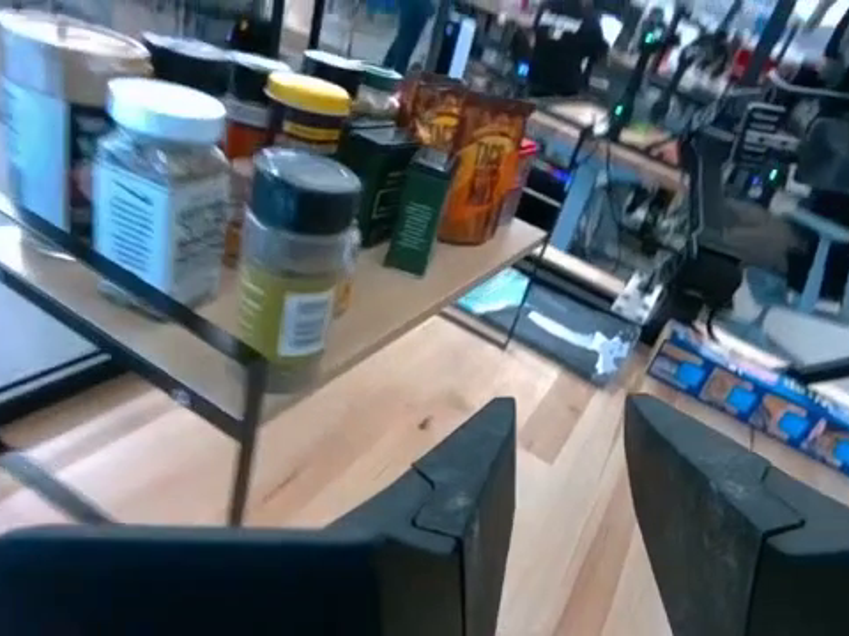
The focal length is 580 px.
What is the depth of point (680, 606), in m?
0.080
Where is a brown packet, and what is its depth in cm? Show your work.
Position in the image: (494, 115)
Edges: (472, 242), (499, 98)
Apparent size = √((499 − 472)² + (242 − 98)²) = 147 px
Real size ≈ 12.0 cm
Distance = focal length × real size / apparent size = 580 × 12.0 / 147 = 47.3 cm
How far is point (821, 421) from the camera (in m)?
0.669
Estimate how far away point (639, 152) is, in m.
2.366
